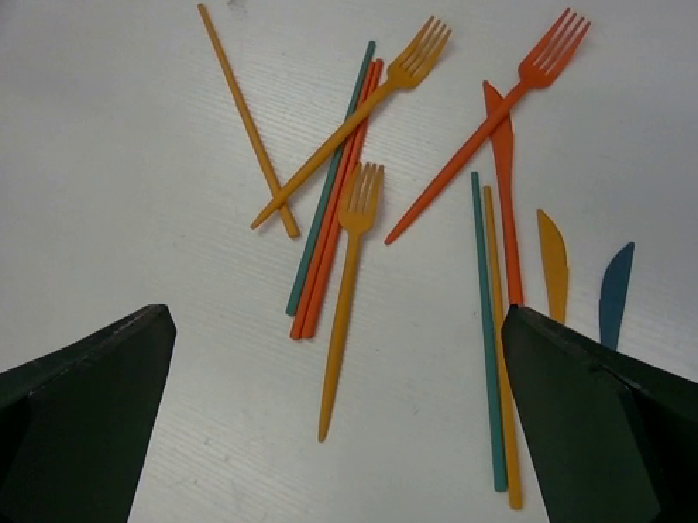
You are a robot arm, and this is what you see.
how far is the spot at <616, 453> from the spot at <327, 16> in real life
Measure in centimetres.
=> 34.9 centimeters
What's the as-the-crow-flies distance from the spot at <487, 24> to the spot at <526, 518> in centimetres?
=> 29.7 centimeters
What's the camera's distance to the spot at <175, 9> in centimetres?
=> 39.6 centimeters
